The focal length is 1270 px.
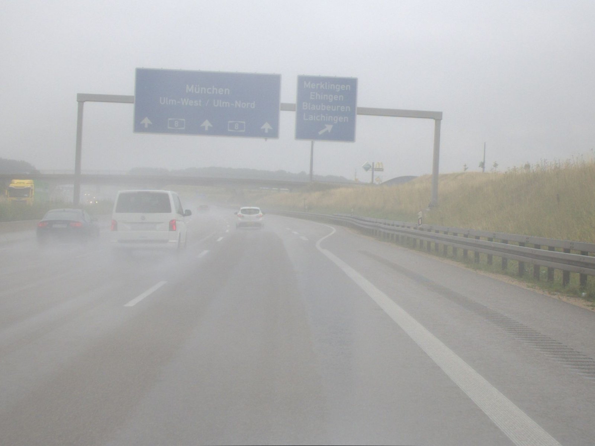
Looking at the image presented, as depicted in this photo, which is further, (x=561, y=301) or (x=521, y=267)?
(x=521, y=267)

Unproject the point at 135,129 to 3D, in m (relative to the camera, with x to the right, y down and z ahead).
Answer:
(-10.11, -5.78, 79.62)

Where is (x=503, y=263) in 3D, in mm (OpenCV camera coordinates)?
(5180, 1006, 32028)

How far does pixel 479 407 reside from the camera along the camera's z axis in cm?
975

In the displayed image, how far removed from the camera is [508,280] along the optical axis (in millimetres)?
26861

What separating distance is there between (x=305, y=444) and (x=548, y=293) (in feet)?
50.1

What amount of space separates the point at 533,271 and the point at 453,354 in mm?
15110

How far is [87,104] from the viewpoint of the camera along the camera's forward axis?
79119mm

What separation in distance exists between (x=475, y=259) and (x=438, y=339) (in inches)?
862

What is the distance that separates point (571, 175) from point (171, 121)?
56.6 metres

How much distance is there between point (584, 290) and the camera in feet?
75.0

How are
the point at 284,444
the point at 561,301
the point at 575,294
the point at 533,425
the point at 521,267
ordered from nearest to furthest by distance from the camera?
the point at 284,444
the point at 533,425
the point at 561,301
the point at 575,294
the point at 521,267

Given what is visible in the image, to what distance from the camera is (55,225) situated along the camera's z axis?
140 ft

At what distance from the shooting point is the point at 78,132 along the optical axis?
7926 centimetres

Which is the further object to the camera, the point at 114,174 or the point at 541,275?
the point at 114,174

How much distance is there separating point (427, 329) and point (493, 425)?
6.92m

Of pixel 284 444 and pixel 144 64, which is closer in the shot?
pixel 284 444

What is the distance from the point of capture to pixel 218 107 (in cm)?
7994

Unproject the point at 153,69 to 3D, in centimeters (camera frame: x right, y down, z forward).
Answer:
(-902, -954, 7953)

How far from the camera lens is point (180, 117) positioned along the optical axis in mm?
79900

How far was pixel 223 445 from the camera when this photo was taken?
26.7ft

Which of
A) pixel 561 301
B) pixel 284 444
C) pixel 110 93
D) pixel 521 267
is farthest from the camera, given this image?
pixel 110 93

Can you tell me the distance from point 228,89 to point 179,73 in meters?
3.23
